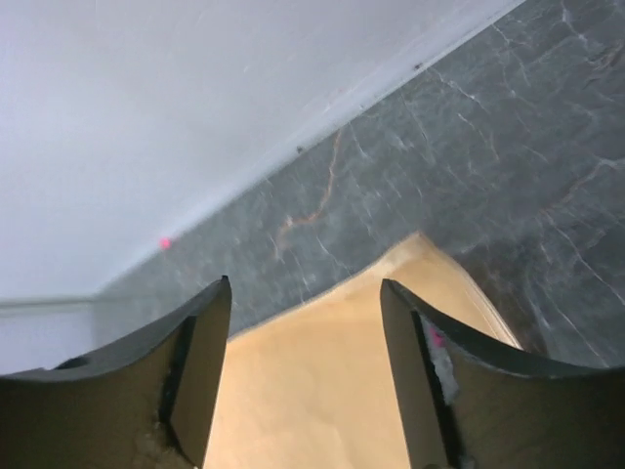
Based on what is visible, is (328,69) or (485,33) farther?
(328,69)

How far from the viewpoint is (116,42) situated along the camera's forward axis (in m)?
0.17

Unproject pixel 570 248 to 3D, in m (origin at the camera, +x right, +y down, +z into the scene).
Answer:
(0.101, 0.005, 0.147)

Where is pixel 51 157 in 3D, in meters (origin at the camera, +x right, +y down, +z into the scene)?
(-0.177, -0.053, 0.258)

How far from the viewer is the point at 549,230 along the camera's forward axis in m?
0.15

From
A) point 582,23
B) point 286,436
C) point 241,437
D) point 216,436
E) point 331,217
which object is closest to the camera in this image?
point 582,23

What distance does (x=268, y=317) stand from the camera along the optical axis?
0.30 meters

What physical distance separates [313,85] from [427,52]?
65 mm

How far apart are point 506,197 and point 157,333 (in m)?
0.15

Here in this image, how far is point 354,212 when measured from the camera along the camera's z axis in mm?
233

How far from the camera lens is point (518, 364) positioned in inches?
2.69

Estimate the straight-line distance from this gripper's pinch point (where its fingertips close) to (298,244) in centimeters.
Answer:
12.4

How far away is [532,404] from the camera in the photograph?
0.05 metres

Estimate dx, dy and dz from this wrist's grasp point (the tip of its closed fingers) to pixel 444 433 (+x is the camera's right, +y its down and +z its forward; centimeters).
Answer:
(3.1, 2.2, -6.7)

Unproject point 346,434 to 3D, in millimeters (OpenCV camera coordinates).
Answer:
(22, 121, 230)

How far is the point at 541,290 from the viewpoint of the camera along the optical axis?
0.506ft

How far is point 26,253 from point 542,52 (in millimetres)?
536

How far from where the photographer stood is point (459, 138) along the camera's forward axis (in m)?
0.18

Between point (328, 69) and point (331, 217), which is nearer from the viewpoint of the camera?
point (328, 69)

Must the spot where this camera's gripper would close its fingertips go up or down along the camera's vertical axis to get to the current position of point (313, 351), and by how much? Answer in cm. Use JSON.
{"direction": "down", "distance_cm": 5.7}

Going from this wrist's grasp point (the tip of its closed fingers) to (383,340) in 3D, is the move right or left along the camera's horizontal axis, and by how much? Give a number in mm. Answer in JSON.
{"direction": "right", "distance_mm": 42}

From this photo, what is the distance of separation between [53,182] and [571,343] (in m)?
0.34

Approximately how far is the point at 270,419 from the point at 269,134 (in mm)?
213

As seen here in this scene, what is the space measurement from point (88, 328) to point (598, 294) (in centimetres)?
87.1

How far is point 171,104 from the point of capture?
0.22 metres

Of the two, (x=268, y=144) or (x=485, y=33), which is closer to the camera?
(x=485, y=33)

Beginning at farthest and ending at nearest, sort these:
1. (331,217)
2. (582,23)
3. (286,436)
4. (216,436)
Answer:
(216,436) → (286,436) → (331,217) → (582,23)
